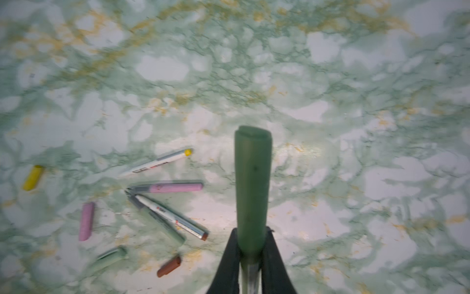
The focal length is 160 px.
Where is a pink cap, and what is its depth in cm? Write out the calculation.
Location: (86, 220)
Endpoints: (84, 240), (89, 202)
Size in pixels = √((89 − 84)² + (240 − 202)²) = 38 px
True size ≈ 6.0 cm
Depth = focal length × true size ÷ size in pixels = 160 × 6.0 ÷ 38 = 25.3 cm
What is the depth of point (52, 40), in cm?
27.5
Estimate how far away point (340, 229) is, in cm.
23.9
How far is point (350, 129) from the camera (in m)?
0.23
